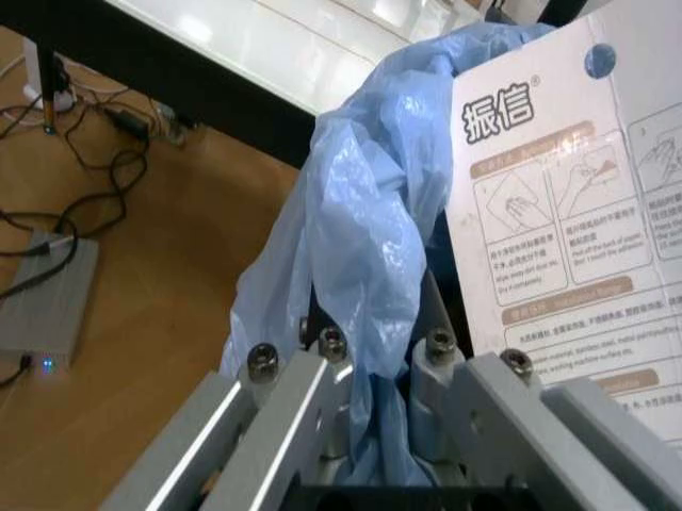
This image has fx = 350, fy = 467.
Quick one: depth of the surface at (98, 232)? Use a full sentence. The estimated depth of the surface at (98, 232) from the camera is 948 mm.
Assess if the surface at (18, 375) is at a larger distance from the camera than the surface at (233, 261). no
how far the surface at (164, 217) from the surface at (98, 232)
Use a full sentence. The distance of the surface at (164, 217) from the surface at (98, 232) is about 180 mm.
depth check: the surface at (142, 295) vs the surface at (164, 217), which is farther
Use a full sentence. Of the surface at (142, 295) and the surface at (164, 217), the one with the larger depth is the surface at (164, 217).
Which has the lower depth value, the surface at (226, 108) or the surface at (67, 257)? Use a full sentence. Between the surface at (67, 257) and the surface at (226, 108), the nearer to the camera turns out to be the surface at (226, 108).
